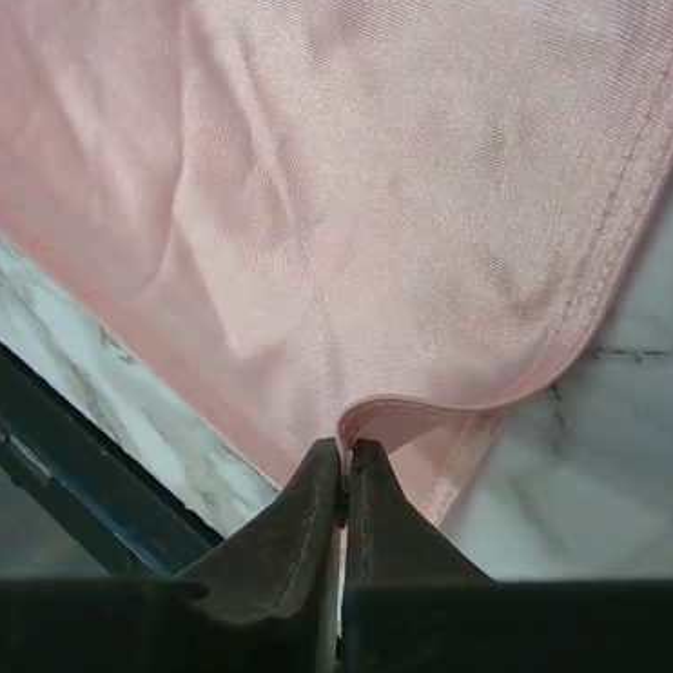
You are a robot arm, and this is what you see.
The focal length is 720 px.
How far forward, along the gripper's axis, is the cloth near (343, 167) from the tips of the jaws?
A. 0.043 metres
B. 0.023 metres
A.
